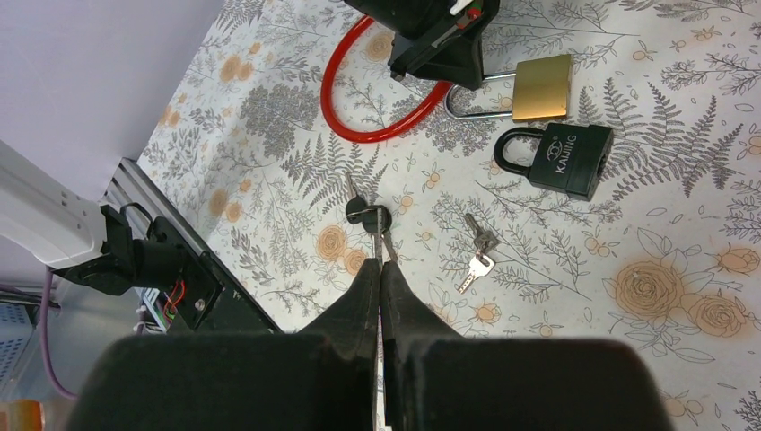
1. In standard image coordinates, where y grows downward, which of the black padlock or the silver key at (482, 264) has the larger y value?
the silver key
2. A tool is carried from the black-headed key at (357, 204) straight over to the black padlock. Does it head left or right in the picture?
right
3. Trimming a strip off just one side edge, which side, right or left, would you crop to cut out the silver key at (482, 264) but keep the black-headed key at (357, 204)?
right
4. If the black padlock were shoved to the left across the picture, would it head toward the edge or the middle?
the middle
